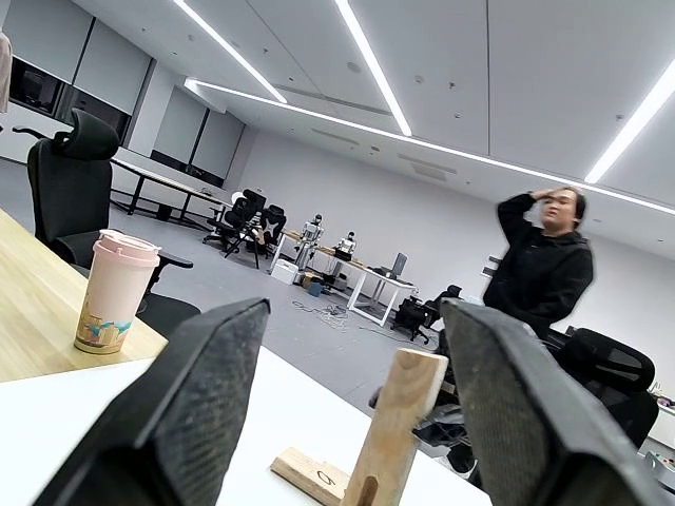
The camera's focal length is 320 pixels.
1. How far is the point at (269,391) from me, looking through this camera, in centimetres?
59.0 cm.
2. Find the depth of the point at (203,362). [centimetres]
6.4 cm.
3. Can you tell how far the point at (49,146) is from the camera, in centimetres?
108.1 cm.
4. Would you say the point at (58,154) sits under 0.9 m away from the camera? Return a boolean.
False
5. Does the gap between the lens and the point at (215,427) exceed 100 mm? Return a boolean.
False
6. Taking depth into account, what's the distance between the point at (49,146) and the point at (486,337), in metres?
1.526 m.
